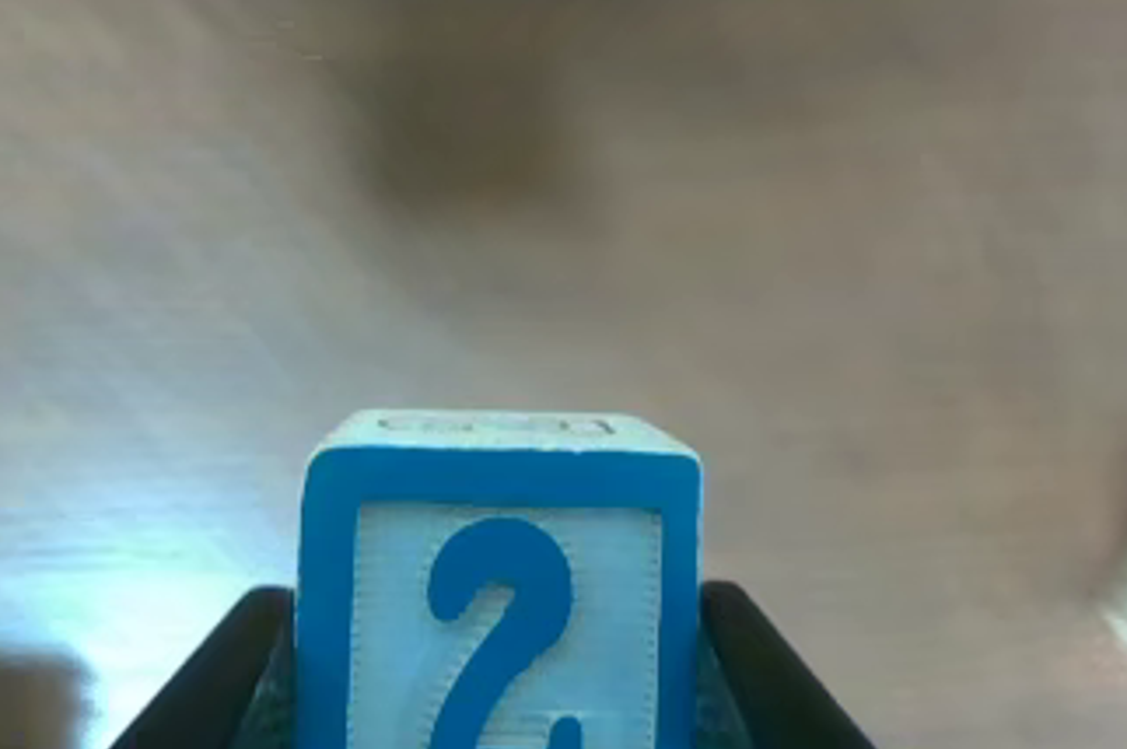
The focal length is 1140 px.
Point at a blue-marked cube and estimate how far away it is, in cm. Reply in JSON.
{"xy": [498, 523], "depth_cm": 8.1}
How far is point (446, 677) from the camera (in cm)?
8.0
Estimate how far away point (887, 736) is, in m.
0.170
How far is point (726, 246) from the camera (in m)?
0.162
